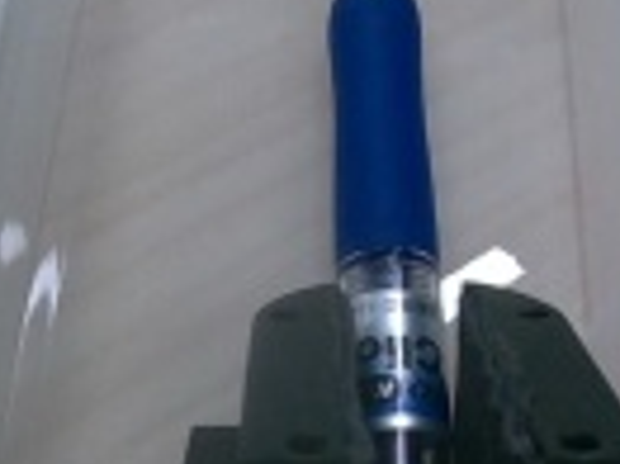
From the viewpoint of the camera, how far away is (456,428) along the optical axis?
9.2 cm

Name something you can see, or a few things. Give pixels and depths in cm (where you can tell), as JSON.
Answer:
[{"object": "clear case", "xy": [11, 286]}, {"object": "blue pen", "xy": [380, 116], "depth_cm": 10.6}]

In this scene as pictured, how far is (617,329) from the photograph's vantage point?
0.123 metres

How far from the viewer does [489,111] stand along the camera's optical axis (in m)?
0.137

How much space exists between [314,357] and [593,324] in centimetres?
5.0

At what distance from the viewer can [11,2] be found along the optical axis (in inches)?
4.92

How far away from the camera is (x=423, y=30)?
14.3cm

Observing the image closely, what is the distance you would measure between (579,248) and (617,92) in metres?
0.026

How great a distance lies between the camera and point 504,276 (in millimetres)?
125

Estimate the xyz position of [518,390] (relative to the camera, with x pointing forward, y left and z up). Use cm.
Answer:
(8.1, -1.7, -1.3)

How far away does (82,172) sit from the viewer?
0.128m

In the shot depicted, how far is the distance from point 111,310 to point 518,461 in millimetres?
59

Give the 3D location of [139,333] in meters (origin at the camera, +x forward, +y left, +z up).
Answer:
(0.118, 0.020, -0.012)

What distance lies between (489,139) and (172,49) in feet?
0.142

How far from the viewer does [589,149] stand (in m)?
0.136

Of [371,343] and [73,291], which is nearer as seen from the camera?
[371,343]
